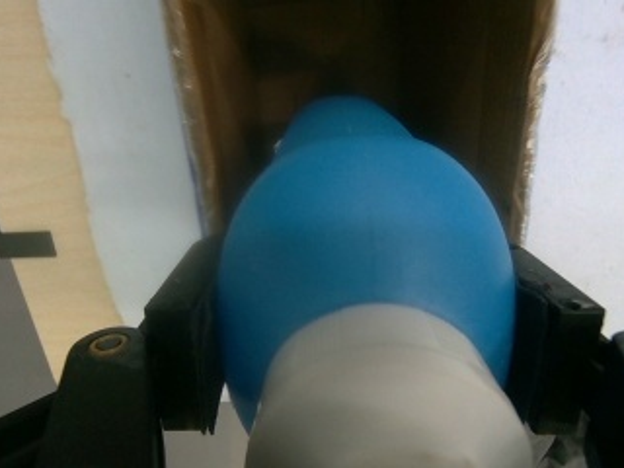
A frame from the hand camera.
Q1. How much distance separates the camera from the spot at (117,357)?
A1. 65 mm

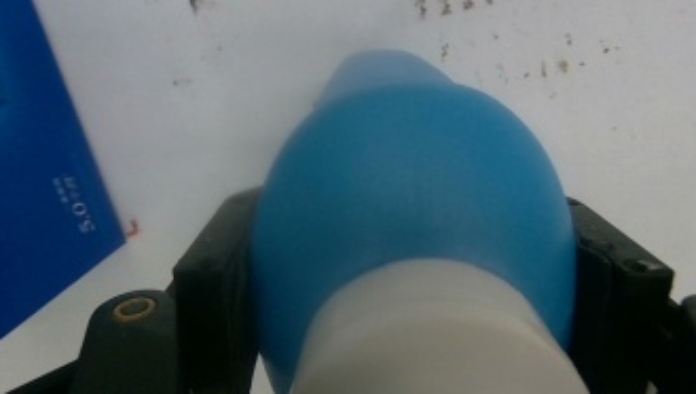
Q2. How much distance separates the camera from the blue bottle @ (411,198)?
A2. 71 mm

